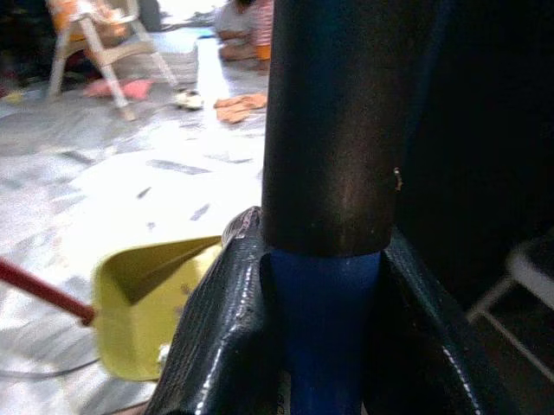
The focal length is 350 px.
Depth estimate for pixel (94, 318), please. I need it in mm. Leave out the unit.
551

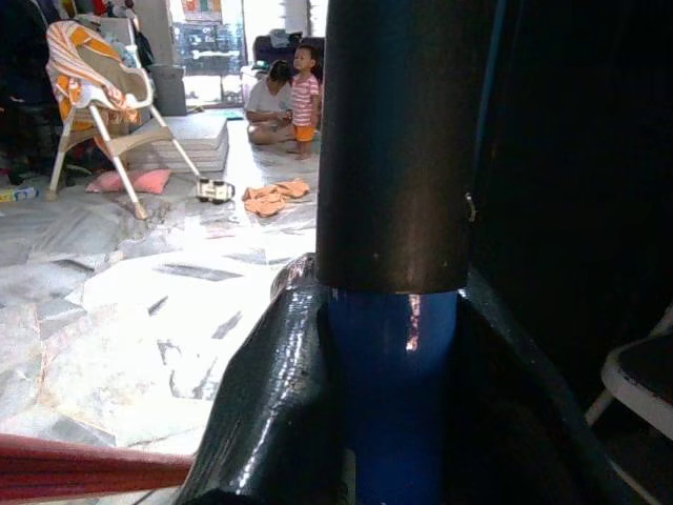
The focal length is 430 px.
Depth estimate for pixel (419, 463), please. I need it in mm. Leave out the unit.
69

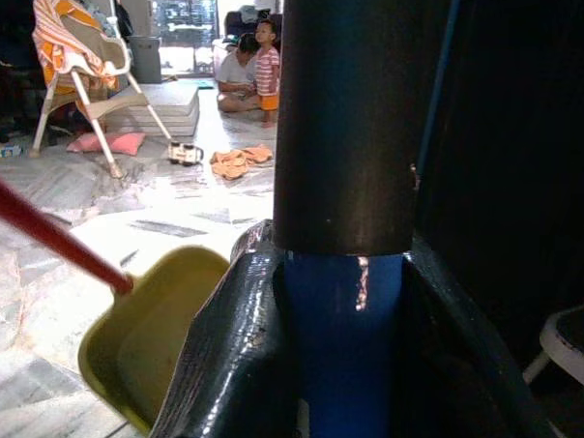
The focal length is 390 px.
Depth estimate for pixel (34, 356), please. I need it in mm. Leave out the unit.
1045

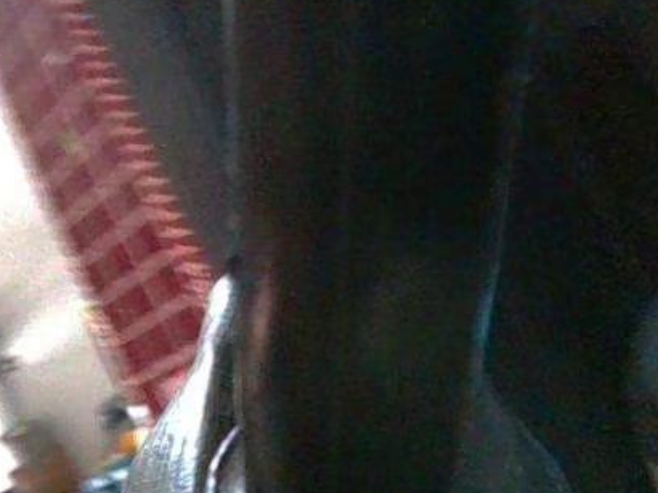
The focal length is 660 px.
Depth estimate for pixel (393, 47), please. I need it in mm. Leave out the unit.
55

